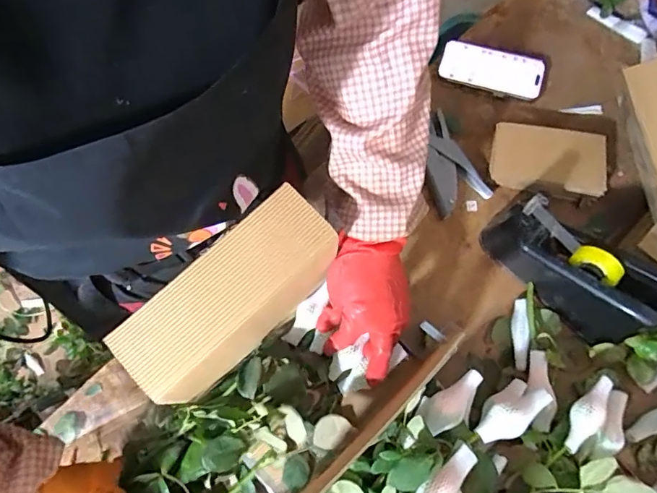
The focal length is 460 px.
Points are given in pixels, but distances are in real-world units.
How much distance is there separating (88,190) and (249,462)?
1.280 ft

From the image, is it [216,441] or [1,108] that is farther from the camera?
[216,441]

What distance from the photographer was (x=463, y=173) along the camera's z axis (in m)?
0.627

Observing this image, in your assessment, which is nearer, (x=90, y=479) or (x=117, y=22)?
(x=117, y=22)

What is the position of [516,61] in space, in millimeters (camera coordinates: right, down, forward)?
(264, -259, 666)

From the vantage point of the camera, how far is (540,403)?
45.2 cm

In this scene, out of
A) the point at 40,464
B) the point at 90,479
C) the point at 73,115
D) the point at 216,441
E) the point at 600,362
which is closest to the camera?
the point at 73,115

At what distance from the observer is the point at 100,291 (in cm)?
41.9

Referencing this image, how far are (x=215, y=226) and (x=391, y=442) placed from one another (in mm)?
282

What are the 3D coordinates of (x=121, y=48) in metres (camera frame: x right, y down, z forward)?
(-0.095, -0.090, 0.213)

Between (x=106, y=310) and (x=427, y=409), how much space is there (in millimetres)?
334

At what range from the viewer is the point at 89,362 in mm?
1342

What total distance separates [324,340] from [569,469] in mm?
277

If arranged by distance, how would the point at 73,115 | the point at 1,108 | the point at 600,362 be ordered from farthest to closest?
1. the point at 600,362
2. the point at 73,115
3. the point at 1,108

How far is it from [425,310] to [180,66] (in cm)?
44.1

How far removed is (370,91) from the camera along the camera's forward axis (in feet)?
1.343

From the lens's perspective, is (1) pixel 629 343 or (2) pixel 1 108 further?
(1) pixel 629 343

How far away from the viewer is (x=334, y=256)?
0.464 m

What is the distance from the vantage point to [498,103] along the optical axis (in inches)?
26.55

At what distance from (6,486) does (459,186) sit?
0.581m

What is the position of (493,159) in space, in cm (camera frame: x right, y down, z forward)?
(22.1, -11.6, 62.8)

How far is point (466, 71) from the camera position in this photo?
0.675 meters

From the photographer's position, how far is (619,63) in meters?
0.662
